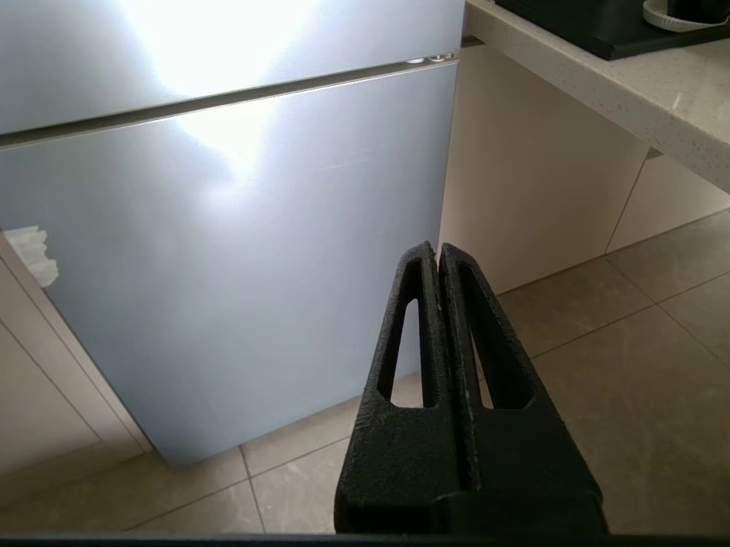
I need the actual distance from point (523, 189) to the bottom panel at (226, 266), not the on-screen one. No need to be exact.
24 in.
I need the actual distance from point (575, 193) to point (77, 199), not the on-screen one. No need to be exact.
37 in.
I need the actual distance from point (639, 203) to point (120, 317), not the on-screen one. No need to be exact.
46 in.
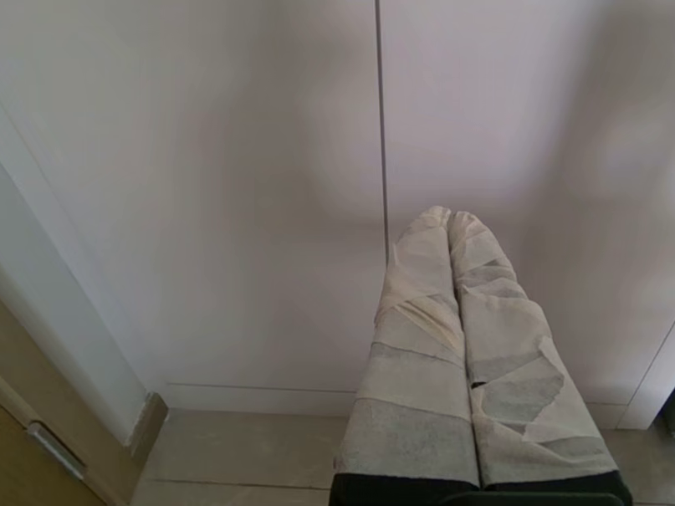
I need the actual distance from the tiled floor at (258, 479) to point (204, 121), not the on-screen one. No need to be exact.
28 in.
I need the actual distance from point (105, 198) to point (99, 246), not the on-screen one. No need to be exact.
4 in.
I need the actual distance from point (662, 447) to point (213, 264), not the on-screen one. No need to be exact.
36 in.
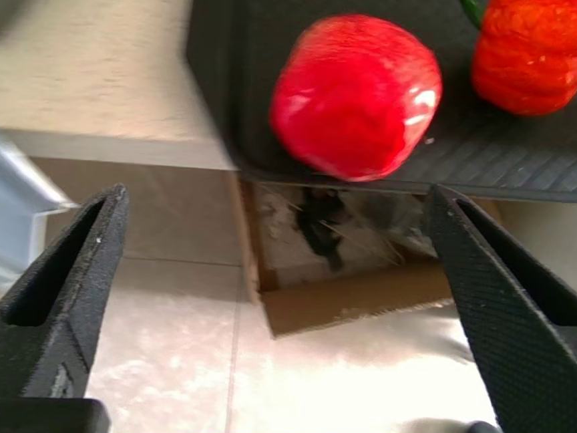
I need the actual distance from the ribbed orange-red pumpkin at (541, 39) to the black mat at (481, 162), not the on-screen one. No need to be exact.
3 in.
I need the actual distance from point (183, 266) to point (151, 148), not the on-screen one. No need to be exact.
32 in.
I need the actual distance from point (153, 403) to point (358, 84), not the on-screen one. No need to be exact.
38 in.
